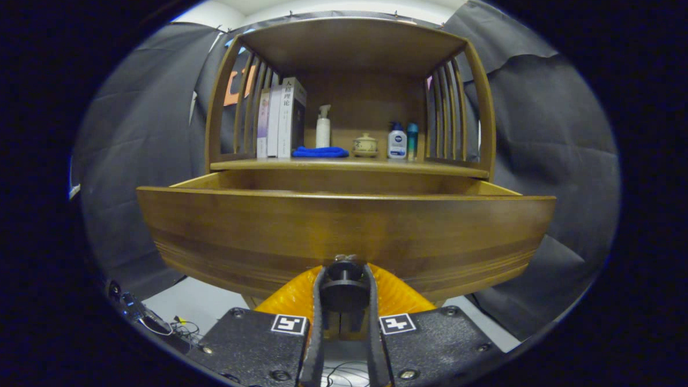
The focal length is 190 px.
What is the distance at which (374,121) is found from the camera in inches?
22.93

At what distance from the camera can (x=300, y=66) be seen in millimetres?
463

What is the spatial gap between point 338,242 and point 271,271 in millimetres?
73

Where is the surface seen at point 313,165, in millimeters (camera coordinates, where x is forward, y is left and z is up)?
(274, 45, 48)

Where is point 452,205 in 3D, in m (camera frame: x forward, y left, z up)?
(0.129, -0.085, -0.011)

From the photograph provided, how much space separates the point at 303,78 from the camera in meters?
0.541

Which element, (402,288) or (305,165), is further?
(305,165)

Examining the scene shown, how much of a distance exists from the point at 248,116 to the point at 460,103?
0.534m

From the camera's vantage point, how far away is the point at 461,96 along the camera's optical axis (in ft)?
1.027

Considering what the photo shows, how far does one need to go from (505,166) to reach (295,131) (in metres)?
0.925

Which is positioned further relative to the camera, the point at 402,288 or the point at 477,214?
the point at 477,214

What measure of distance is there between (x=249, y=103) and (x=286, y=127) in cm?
13.5

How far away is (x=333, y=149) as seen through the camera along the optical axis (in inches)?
18.65

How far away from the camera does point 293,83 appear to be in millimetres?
409

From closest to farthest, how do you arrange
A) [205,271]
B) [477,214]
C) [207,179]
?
[477,214]
[205,271]
[207,179]

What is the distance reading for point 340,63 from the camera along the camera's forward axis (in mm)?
460

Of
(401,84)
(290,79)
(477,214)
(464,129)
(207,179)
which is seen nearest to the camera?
(477,214)

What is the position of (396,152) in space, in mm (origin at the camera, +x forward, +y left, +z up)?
(569, -169, 153)

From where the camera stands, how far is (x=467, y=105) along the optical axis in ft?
2.474

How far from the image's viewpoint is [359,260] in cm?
14.0

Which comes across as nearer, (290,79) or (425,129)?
(290,79)

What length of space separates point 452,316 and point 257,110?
57.8cm

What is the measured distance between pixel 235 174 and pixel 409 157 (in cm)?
52.1
